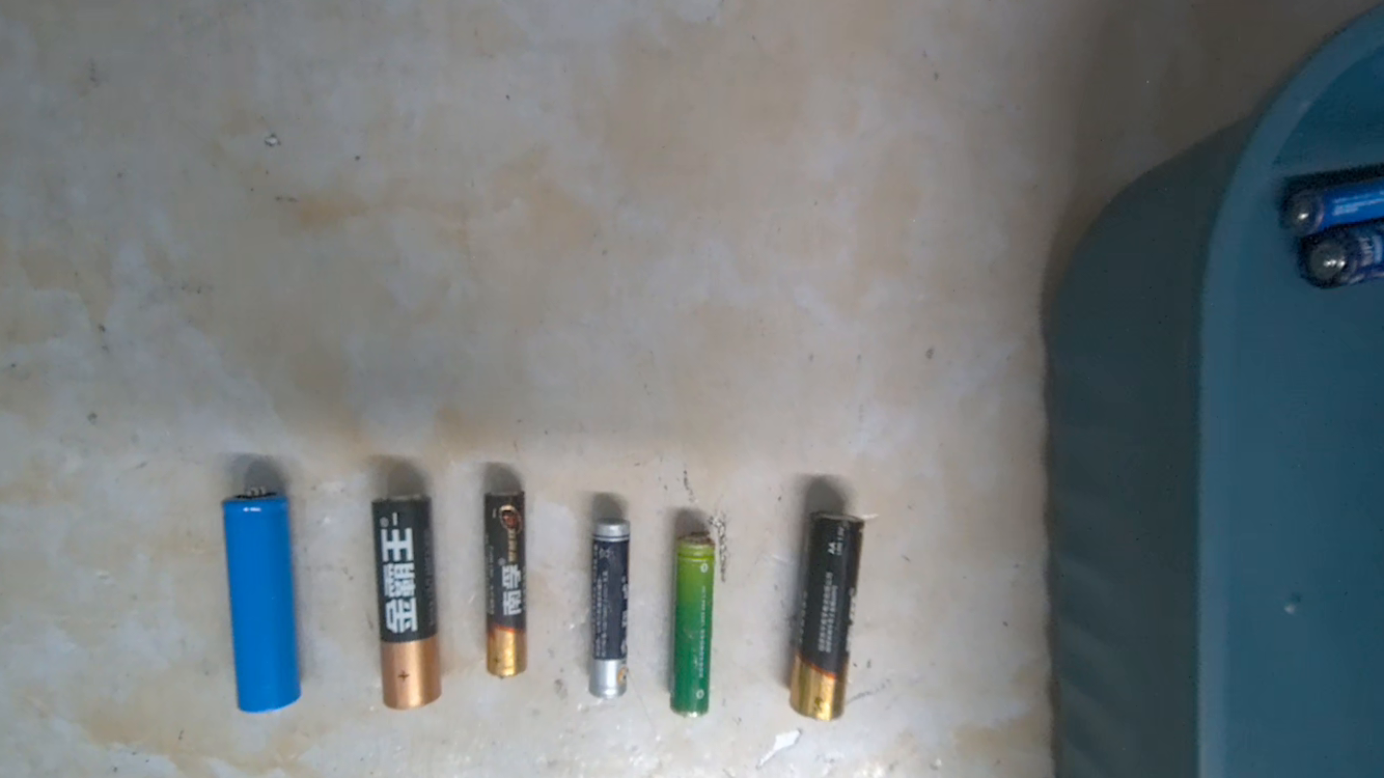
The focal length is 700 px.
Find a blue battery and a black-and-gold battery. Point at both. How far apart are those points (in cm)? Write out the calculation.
Blue battery: at (256, 513), depth ~ 16.2 cm
Black-and-gold battery: at (505, 505), depth ~ 17.0 cm
Difference in the image plane ~ 5.6 cm
Depth difference = 17.0 - 16.2 = 0.8 cm
Distance = sqrt(difference in the image plane**2 + depth difference**2) = sqrt(5.6**2 + 0.8**2) = 5.7 cm
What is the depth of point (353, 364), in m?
0.172
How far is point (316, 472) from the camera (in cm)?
17.5
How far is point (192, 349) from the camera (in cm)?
17.0
